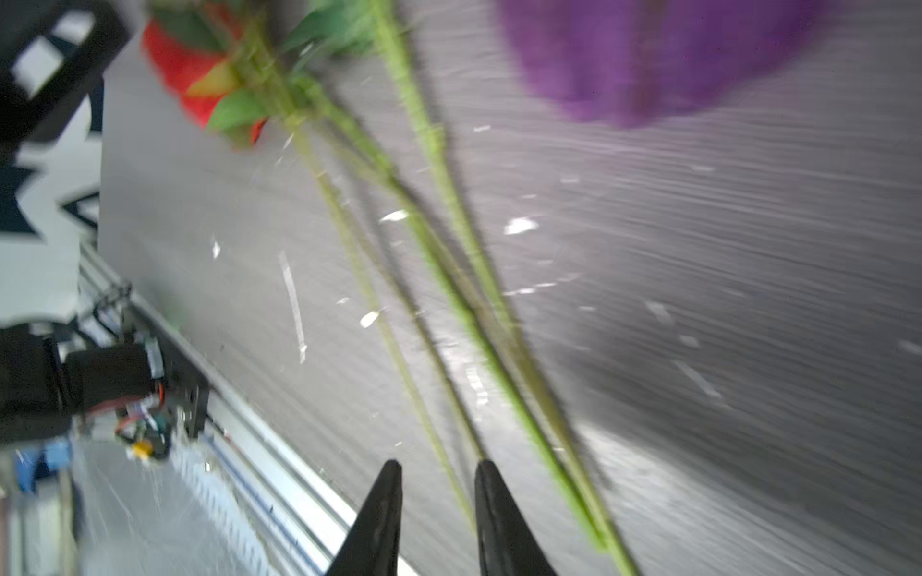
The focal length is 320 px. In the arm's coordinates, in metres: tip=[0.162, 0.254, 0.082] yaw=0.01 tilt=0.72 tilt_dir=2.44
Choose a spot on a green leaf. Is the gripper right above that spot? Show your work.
Green leaf: at (238, 109)
Spot straight below the gripper: (518, 400)
Error right in the image: about -0.162 m
Error up in the image: about 0.153 m
Image right, in the arm's axes = (cos(yaw), sin(yaw)) = (cos(0.01), sin(0.01)) = (1.000, 0.010)
Image up, in the arm's axes = (-sin(yaw), cos(yaw)) = (-0.010, 1.000)
Move = error right * image right + error up * image up = -0.162 * (1.000, 0.010) + 0.153 * (-0.010, 1.000) = (-0.164, 0.151) m
Goal = tip + move = (0.162, 0.254) + (-0.164, 0.151) = (-0.002, 0.405) m
Length of the move = sqrt((-0.164)^2 + 0.151^2) = 0.223 m
Lined up (within 0.02 m)? 0.223 >= 0.02, so no
